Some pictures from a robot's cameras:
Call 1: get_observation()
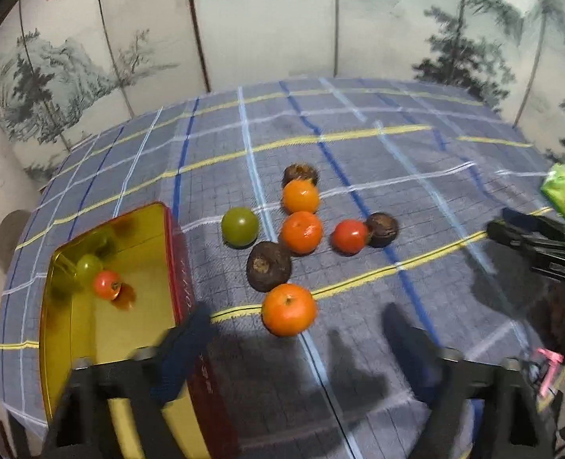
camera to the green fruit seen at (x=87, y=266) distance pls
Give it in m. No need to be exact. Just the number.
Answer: 0.20
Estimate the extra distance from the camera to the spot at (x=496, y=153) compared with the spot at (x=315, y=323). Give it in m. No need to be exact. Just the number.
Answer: 0.14
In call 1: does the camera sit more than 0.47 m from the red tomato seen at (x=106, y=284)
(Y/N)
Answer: N
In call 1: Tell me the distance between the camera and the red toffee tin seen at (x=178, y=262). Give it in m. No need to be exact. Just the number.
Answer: 0.19
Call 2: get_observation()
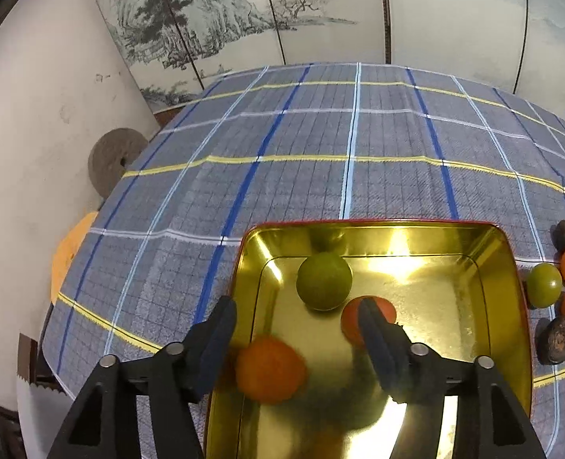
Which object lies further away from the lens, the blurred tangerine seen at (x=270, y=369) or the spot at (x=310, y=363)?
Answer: spot at (x=310, y=363)
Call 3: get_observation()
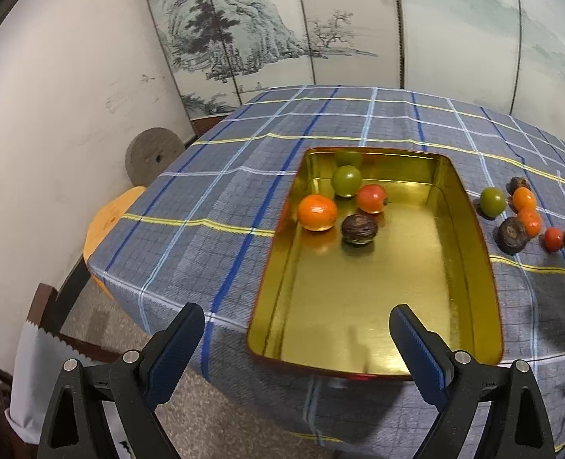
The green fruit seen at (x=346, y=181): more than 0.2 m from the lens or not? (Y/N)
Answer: Y
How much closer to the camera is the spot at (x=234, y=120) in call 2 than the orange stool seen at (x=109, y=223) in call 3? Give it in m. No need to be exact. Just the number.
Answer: 0.31
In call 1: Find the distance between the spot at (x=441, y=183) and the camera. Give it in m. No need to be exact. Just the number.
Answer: 0.27
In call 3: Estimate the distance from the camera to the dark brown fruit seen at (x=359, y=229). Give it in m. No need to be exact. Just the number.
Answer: 0.22
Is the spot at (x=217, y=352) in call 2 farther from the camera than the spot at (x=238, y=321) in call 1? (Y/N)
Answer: N
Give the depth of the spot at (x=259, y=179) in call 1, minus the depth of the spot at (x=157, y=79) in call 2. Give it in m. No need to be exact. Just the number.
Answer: -0.81
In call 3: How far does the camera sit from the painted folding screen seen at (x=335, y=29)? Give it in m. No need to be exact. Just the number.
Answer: 0.78
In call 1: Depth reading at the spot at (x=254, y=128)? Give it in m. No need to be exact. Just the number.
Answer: 0.38
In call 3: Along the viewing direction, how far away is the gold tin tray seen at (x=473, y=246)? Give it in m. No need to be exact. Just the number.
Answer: 0.17
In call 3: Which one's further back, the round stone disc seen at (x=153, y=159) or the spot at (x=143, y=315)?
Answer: round stone disc seen at (x=153, y=159)
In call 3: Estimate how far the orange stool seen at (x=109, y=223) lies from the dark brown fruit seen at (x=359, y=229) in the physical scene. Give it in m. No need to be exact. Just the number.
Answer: 0.78
